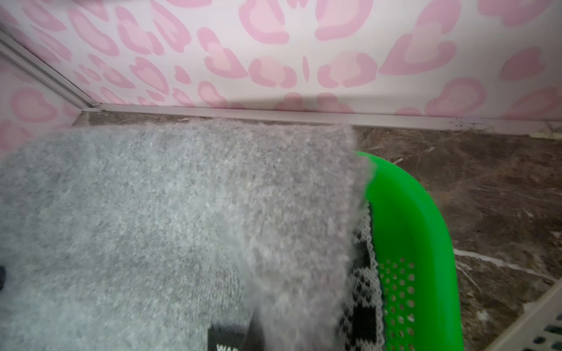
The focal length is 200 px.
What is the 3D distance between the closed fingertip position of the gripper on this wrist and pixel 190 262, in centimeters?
6.0

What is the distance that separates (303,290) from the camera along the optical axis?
94 millimetres

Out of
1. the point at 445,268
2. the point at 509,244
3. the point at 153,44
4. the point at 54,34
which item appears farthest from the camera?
the point at 54,34

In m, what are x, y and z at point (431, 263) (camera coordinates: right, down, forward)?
(0.093, 0.050, 0.119)

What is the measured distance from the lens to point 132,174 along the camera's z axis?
14.8 cm

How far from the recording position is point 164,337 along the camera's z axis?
0.388ft

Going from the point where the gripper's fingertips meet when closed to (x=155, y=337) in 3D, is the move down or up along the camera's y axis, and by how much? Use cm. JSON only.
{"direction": "down", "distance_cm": 4.1}

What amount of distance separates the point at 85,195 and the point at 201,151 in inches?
4.75

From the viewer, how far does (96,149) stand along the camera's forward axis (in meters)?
0.168

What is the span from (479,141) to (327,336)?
11.22 inches

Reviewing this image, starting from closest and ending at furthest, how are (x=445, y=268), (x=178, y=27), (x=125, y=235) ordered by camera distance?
(x=445, y=268) → (x=125, y=235) → (x=178, y=27)

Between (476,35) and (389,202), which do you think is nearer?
(389,202)

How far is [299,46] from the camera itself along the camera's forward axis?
0.823ft

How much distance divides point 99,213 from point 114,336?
82 millimetres

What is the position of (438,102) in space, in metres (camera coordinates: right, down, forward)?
(0.213, -0.092, 0.261)

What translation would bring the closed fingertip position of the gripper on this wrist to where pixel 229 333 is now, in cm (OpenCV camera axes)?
(-2.7, 2.8, 1.1)

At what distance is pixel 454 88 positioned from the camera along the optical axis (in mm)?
241

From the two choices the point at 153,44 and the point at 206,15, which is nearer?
the point at 206,15

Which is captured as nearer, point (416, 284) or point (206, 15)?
point (416, 284)

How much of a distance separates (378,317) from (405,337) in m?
0.017

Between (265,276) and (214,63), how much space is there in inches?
12.36

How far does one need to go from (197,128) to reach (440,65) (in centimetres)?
27.2

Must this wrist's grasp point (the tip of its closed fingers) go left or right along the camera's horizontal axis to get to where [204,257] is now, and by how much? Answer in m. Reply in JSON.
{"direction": "left", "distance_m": 0.045}

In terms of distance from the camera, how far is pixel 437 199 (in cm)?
22.0

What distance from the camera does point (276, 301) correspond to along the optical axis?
0.096 meters

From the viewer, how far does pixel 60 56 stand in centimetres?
40.5

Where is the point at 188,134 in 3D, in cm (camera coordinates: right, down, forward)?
(-5.9, -2.6, 12.9)
